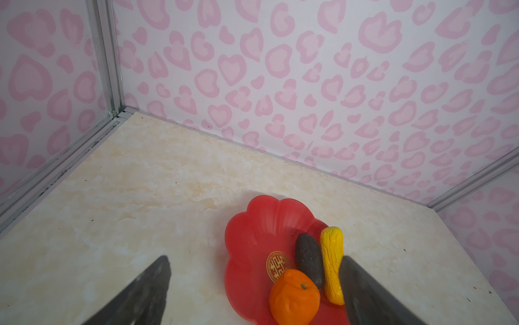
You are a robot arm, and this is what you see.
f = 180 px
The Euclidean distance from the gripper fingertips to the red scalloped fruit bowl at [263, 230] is 0.310 metres.
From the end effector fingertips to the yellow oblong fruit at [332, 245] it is 0.307 metres.
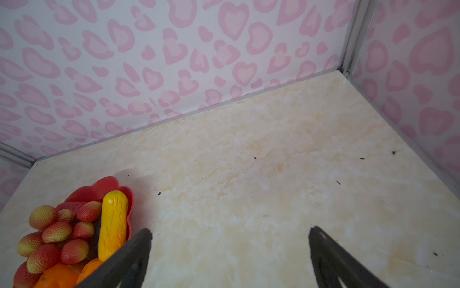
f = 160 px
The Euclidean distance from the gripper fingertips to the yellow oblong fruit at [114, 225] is 0.315 metres.
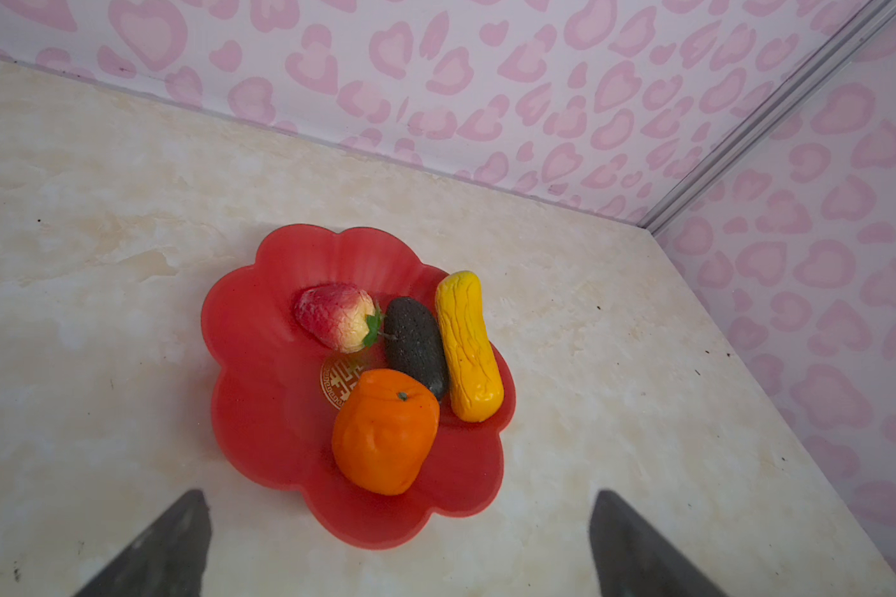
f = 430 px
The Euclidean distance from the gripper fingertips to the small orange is 0.187 metres.
